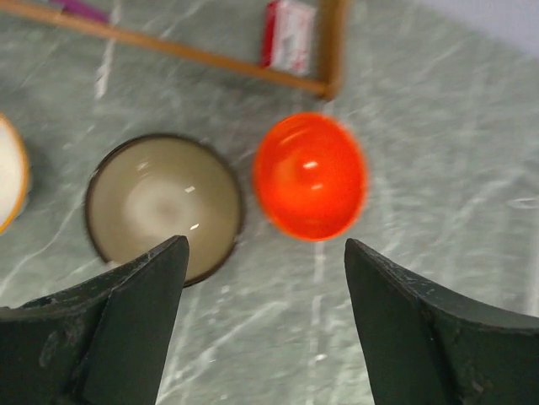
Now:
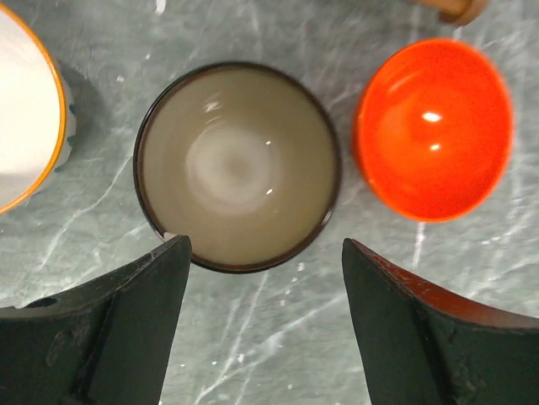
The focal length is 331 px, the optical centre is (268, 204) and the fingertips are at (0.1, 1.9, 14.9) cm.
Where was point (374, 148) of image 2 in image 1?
[271, 190]
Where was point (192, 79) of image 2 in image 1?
[129, 146]
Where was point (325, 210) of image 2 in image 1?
[233, 239]
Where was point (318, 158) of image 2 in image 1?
[227, 200]
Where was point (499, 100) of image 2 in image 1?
[355, 153]
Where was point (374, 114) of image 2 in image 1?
[268, 165]
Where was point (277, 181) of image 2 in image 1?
[198, 219]
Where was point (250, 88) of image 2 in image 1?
[173, 151]
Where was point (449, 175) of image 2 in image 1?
[328, 206]
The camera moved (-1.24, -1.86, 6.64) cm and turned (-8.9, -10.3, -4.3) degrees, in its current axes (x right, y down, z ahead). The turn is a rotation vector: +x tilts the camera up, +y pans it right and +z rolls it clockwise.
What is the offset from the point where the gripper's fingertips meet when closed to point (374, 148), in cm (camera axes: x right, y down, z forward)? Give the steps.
In image 1: (271, 190)
Lens distortion: small
Without the rotation = (271, 190) rotated by (8.9, 10.3, 4.3) degrees = (335, 139)
Parallax in x = 335 - 374 = -39 px
Pixels from centre = 335 - 268 = 67 px
Depth = (focal length * move right - pixels from centre * move ahead) / parallax = (331 * (-1.24) - 67 * 6.64) / (-39) = (-410.44 - 444.88) / (-39) = -855.32 / (-39) = 21.9 cm
Right of the camera = (x - centre x) * depth / focal length = (374 - 268) * 21.9 / 331 = 7.0 cm
Down from the camera = (y - centre y) * depth / focal length = (148 - 204) * 21.9 / 331 = -3.7 cm
From the fingertips = (right, down, depth) - fingertips = (7.0, -3.7, 21.9) - (0.1, 1.9, 14.9) = (6.9, -5.6, 7.0) cm
Between the fingers? no
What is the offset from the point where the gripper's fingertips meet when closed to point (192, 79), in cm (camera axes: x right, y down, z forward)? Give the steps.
In image 1: (129, 146)
Lens distortion: small
Without the rotation = (129, 146) rotated by (8.9, 10.3, 4.3) degrees = (197, 88)
Parallax in y = 88 - 79 = 9 px, too small to triangulate
Depth by eye ≈ 16.6 cm
Right of the camera = (x - centre x) * depth / focal length = (192 - 268) * 16.6 / 331 = -3.8 cm
Down from the camera = (y - centre y) * depth / focal length = (79 - 204) * 16.6 / 331 = -6.3 cm
From the fingertips = (right, down, depth) - fingertips = (-3.8, -6.3, 16.6) - (0.1, 1.9, 14.9) = (-3.9, -8.2, 1.7) cm
Between the fingers? no
